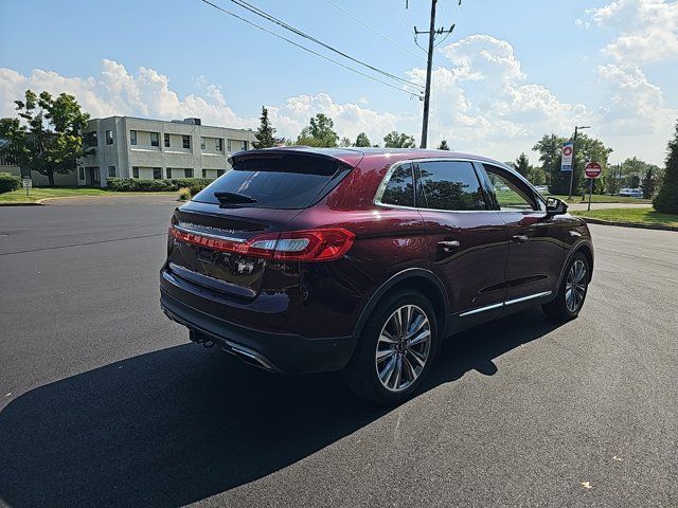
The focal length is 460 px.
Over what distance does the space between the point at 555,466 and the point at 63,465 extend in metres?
2.86

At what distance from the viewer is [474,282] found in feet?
13.1

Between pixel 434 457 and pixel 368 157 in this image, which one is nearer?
pixel 434 457

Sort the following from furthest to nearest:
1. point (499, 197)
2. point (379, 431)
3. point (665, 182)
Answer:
point (665, 182) → point (499, 197) → point (379, 431)

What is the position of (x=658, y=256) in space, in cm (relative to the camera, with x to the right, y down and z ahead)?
(733, 6, 1066)

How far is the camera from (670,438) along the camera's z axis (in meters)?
3.03

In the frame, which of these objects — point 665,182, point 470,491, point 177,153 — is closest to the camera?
point 470,491

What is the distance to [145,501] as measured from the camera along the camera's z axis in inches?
93.7

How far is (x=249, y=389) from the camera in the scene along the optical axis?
3.62 meters

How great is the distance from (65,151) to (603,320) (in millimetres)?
53078

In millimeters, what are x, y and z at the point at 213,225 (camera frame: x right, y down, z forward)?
(-882, -197, 3264)

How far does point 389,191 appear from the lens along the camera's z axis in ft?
11.3

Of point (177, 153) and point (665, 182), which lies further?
point (177, 153)

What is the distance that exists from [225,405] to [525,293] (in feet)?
10.2

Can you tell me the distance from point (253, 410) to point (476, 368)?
198 centimetres

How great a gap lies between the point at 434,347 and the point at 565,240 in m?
2.45

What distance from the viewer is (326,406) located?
3420 millimetres

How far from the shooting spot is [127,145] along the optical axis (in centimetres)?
4803

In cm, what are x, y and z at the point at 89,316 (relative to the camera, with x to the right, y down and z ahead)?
(-288, 73, 536)

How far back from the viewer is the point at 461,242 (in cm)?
381

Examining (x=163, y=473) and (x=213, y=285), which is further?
(x=213, y=285)

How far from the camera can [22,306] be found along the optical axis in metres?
5.76

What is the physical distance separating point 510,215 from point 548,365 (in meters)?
1.42
